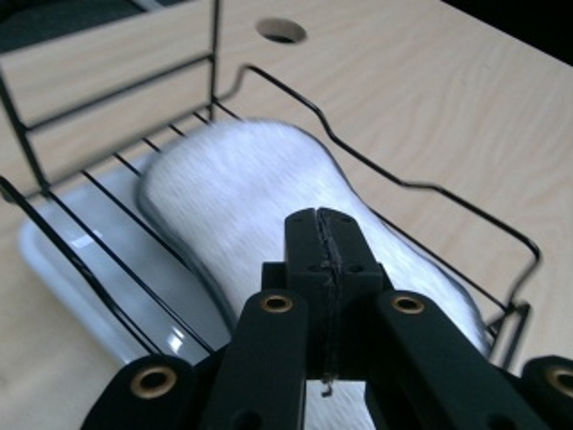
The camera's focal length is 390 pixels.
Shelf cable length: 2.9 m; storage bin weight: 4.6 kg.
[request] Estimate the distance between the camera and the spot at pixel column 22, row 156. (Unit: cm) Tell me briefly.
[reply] Estimated at 22.6 centimetres.
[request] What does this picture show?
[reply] A black gripper is positioned over a black wire rack that holds a fuzzy white pad with a grey edge, with a pale plastic tray beneath the rack.
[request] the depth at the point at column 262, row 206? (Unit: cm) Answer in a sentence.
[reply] That's 16.3 centimetres.
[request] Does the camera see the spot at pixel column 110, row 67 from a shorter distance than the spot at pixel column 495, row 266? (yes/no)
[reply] No
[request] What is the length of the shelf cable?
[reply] The shelf cable is 2.9 m long.
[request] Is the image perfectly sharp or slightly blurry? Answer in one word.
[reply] Blurry
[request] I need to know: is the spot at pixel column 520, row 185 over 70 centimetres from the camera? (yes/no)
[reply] No
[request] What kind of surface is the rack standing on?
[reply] A light wood-grain tabletop
